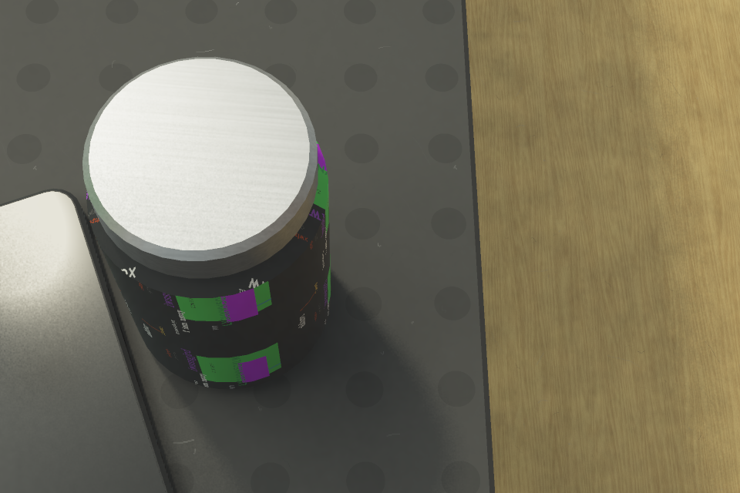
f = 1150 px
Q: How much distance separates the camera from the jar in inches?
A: Approx. 11.4 inches.
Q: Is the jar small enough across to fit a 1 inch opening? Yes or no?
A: No.
